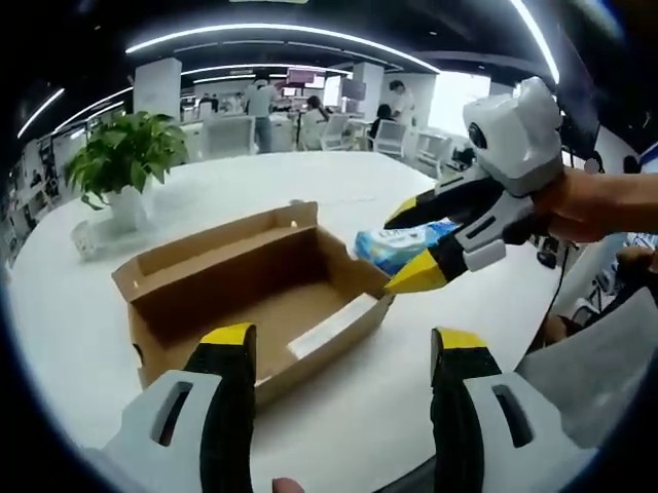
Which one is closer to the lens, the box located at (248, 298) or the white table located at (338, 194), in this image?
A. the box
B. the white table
A.
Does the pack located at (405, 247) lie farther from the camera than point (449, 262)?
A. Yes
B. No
A.
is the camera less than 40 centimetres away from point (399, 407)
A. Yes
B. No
A.
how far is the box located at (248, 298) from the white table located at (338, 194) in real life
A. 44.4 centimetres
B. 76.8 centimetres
A.
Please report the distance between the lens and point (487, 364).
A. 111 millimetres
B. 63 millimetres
B.
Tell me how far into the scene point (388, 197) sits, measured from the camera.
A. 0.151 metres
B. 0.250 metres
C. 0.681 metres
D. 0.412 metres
C.
